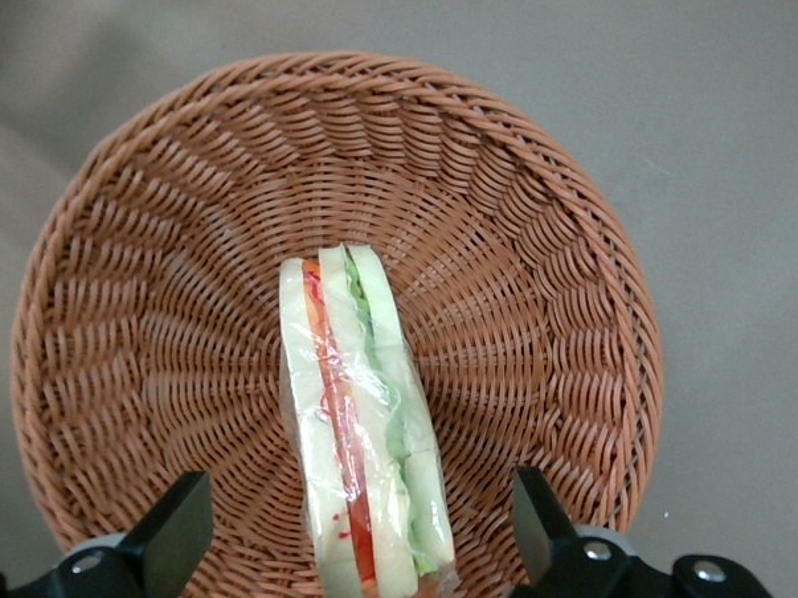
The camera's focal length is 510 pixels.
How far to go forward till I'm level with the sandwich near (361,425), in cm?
2.0 centimetres
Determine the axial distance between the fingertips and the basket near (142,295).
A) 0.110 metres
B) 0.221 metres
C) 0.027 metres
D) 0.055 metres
A)
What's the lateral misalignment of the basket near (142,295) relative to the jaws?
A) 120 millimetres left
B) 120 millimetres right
A)
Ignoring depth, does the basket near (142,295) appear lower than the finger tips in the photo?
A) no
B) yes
A)
